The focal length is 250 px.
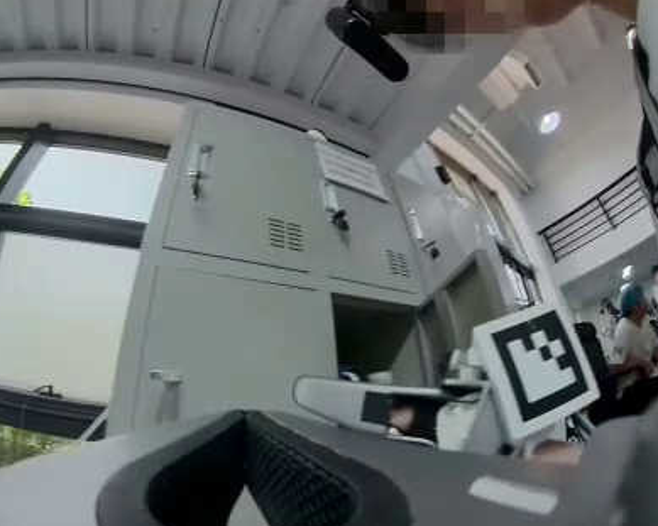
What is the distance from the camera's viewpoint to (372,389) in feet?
0.487

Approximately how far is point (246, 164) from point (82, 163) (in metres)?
1.398

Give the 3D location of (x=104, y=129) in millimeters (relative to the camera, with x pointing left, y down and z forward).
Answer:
(1278, -872, 1070)

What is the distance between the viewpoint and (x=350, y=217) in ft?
1.985

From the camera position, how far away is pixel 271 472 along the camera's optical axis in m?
0.076

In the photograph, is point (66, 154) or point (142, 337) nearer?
point (142, 337)

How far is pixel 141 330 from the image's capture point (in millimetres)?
253

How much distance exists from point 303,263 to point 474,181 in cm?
658.3

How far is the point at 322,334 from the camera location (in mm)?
410

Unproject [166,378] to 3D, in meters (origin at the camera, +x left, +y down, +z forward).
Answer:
(0.190, 0.140, 0.244)

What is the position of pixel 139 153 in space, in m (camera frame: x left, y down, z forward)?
(1.099, -0.716, 1.220)

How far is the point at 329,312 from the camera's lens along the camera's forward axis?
0.439 m

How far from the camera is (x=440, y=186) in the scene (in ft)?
8.624

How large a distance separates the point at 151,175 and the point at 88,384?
121.9 centimetres

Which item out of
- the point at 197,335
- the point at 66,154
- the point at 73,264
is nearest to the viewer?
the point at 197,335

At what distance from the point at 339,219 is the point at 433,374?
1.263ft

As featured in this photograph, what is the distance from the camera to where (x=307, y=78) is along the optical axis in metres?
1.520

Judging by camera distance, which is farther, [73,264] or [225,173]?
[73,264]

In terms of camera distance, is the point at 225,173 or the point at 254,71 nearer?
the point at 225,173

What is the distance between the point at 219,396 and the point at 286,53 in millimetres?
1808

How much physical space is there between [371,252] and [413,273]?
13.9cm

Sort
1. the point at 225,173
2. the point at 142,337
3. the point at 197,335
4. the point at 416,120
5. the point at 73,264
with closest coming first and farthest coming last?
the point at 142,337 → the point at 197,335 → the point at 225,173 → the point at 73,264 → the point at 416,120

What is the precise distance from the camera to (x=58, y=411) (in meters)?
0.463
